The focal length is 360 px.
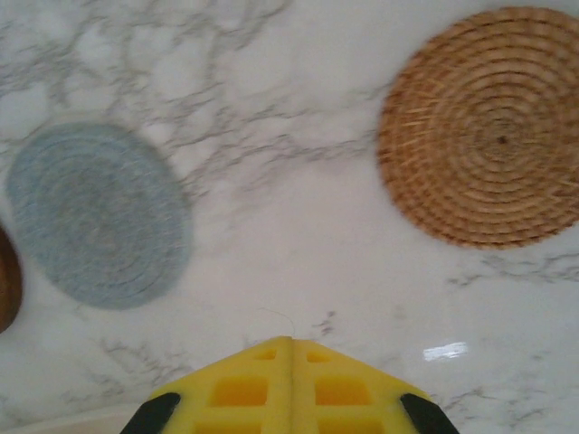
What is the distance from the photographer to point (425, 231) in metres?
0.177

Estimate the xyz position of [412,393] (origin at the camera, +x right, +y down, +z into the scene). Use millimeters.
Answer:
(22, 32, 64)

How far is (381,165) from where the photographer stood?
6.73 inches

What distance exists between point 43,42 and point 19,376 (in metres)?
0.213

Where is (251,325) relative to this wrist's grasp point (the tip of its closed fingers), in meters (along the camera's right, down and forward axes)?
(-0.022, 0.025, 0.113)

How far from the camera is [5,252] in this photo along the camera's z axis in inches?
8.26

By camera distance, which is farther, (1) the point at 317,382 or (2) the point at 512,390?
(2) the point at 512,390

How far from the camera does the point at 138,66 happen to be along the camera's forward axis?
0.179 m

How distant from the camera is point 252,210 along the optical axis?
0.619 ft

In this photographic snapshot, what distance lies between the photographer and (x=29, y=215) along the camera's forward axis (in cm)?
20.4

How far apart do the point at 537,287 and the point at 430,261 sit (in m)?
0.055

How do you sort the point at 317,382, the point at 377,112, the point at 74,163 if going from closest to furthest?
the point at 317,382 < the point at 377,112 < the point at 74,163

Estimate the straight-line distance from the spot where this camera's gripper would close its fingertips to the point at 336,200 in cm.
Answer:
10.3

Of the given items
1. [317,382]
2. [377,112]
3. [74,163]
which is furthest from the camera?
[74,163]

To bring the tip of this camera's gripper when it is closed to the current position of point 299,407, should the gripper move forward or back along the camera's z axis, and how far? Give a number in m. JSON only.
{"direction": "back", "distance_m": 0.033}

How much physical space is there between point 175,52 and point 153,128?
39mm

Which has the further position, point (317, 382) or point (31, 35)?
point (31, 35)

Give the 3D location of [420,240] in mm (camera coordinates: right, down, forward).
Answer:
(67, 11, 181)

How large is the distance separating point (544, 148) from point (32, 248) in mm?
278

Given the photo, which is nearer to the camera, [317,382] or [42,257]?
[317,382]

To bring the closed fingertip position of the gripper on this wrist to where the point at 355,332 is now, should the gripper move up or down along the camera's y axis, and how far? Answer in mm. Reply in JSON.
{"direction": "down", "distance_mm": 27}

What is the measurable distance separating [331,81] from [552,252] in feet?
0.450

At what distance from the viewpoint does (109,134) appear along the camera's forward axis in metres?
0.185

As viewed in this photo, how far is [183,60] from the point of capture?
175mm

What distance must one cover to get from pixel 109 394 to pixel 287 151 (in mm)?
196

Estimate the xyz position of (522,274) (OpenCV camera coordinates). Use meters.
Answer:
(0.118, 0.028, 0.179)

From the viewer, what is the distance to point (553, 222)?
0.545 ft
